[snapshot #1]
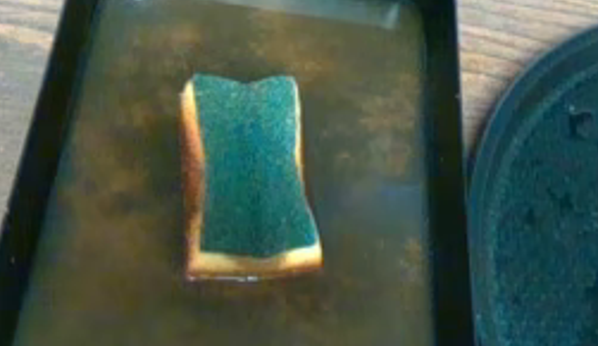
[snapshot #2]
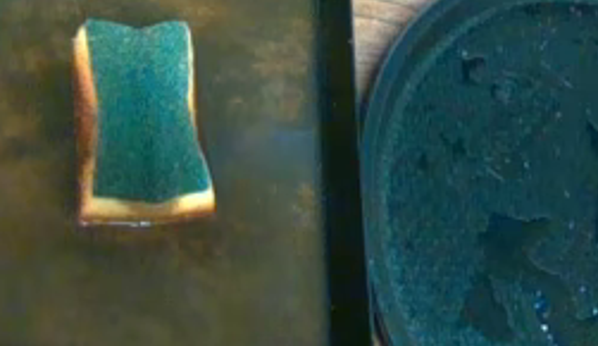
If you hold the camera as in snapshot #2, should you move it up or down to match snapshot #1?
up

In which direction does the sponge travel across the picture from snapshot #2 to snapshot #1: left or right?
right

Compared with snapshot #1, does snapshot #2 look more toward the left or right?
right

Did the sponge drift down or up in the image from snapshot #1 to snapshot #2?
up

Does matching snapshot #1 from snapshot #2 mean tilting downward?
no

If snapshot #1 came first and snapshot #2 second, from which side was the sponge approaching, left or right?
right

